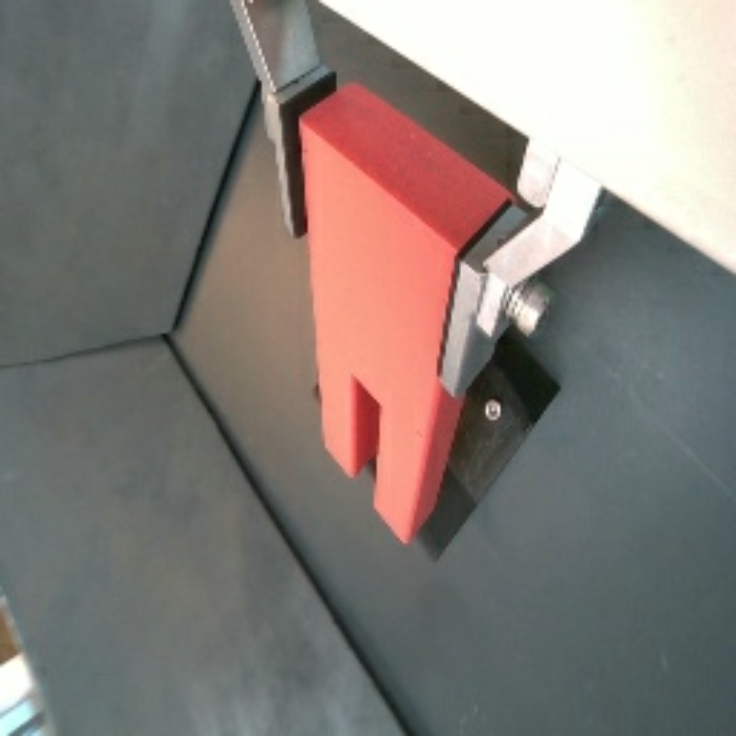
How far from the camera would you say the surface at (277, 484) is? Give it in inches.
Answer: 15.7 in
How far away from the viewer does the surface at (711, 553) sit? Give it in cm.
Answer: 23.5 cm
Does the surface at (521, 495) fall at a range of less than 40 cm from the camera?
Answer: yes
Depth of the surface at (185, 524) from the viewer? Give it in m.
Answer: 0.396 m
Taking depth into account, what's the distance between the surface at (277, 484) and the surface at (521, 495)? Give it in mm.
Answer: 211 mm
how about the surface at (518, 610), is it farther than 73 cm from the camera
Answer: no
